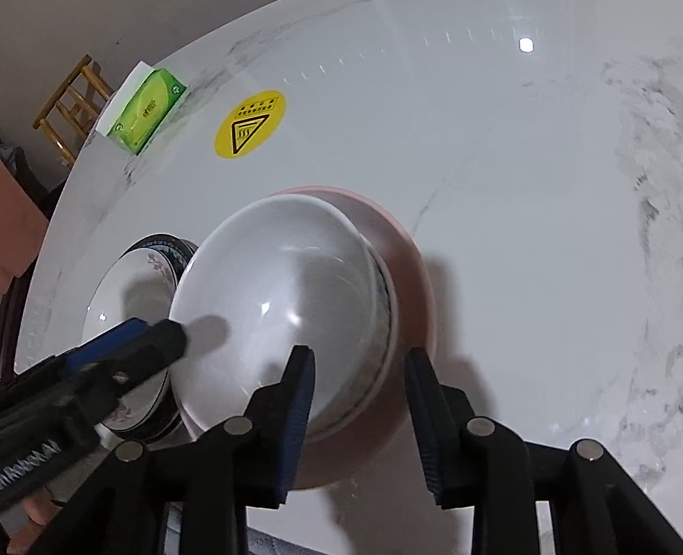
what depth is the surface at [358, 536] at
19.0cm.
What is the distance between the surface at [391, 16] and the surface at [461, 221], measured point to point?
29.0cm.
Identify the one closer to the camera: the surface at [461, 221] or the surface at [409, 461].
The surface at [409, 461].
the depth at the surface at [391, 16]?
34.6cm.
